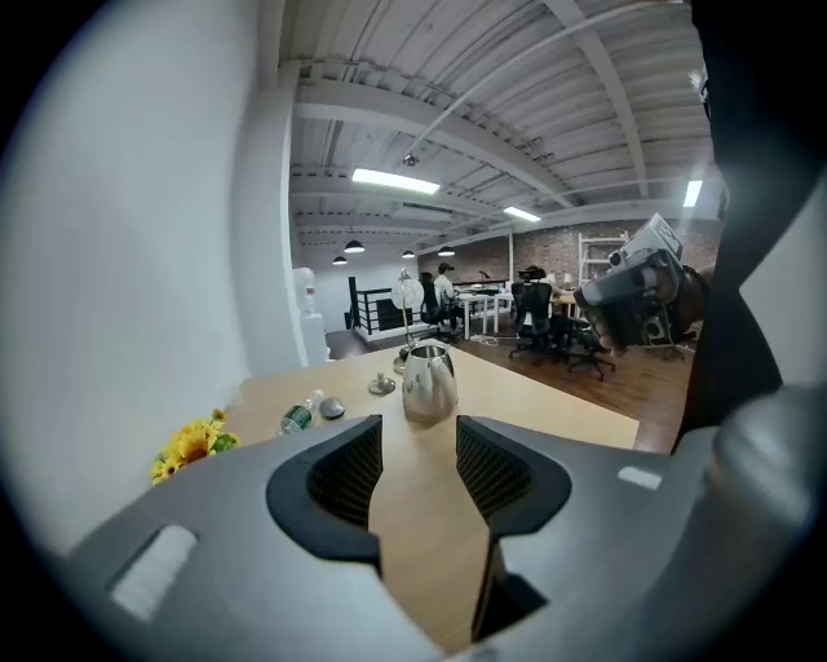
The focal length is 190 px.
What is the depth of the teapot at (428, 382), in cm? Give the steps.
Real size ≈ 13.7 cm
Edge pixels: (402, 382), (456, 382)
Size in pixels = 456 − 402 = 54 px
Depth = focal length × real size ÷ size in pixels = 190 × 13.7 ÷ 54 = 48.2 cm
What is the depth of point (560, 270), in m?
4.111
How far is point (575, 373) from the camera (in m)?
1.903
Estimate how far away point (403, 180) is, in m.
2.075
